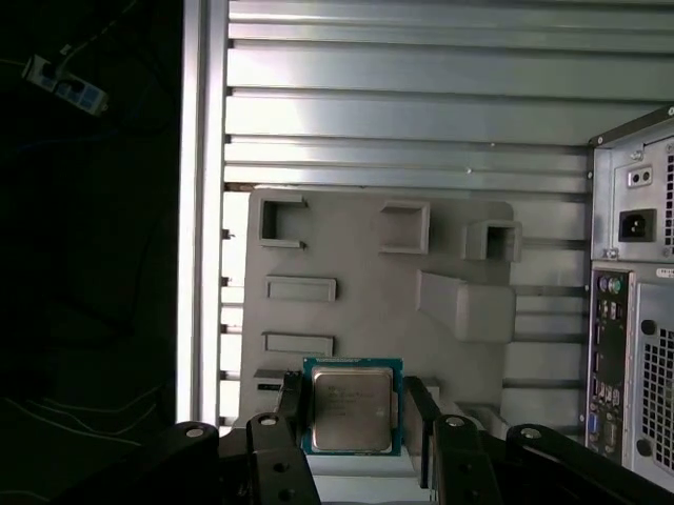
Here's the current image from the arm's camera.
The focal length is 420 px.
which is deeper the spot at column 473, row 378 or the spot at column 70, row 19 spot at column 70, row 19
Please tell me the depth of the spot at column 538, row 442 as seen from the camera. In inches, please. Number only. 4.0
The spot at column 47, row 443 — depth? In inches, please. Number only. 47.6
